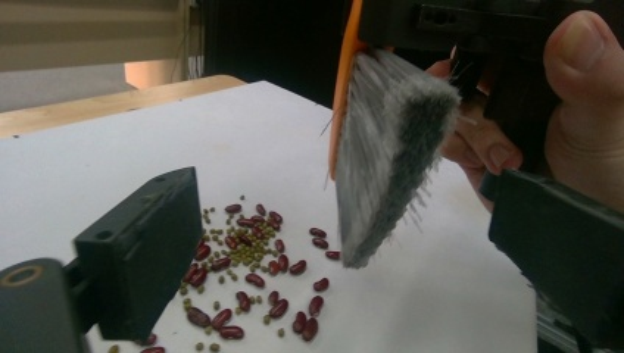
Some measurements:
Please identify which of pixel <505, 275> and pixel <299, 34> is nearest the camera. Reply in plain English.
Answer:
Pixel <505, 275> sits closer.
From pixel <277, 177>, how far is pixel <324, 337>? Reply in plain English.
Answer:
Estimated: 18.9 cm.
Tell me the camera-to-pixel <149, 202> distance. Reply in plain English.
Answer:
Looks like 7.6 cm.
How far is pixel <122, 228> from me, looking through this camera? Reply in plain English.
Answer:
I'd estimate 6.5 cm.
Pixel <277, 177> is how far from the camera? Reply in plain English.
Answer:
Looks like 36.2 cm.
